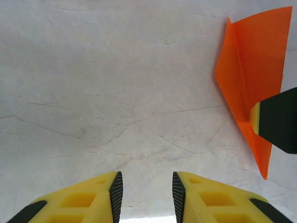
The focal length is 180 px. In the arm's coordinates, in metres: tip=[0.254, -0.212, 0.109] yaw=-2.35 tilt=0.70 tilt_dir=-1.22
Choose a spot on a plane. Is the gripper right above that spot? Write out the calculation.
Plane: at (252, 70)
Where the gripper would land: (114, 163)
Gap right in the picture ≈ 0.167 m
Gap up in the picture ≈ 0.109 m
Picture right, in the arm's axes = (cos(yaw), sin(yaw)) = (cos(-2.35), sin(-2.35)) = (-0.703, -0.711)
Picture up, in the arm's axes = (-sin(yaw), cos(yaw)) = (0.711, -0.703)
Move = gap right · picture right + gap up · picture up = 0.167 · (-0.703, -0.711) + 0.109 · (0.711, -0.703) = (-0.040, -0.195) m
Goal = tip + move = (0.254, -0.212) + (-0.040, -0.195) = (0.214, -0.407) m
Length of the move = √((-0.040)² + (-0.195)²) = 0.199 m
Lined up (within 0.02 m)? 0.199 ≥ 0.02, so no
